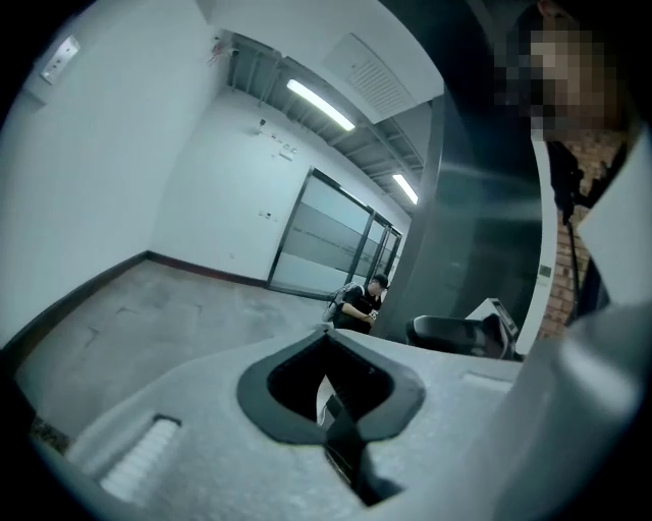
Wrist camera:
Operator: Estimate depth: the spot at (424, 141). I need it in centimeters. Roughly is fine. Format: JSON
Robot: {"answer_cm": 160}
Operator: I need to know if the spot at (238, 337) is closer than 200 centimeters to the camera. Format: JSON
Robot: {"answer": true}
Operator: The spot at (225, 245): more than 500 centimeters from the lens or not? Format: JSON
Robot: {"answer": false}
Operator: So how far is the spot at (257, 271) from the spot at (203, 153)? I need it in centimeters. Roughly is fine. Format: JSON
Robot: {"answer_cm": 222}
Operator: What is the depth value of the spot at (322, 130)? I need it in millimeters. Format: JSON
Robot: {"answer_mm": 2547}
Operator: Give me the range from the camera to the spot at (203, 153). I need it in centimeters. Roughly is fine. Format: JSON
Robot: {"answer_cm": 178}
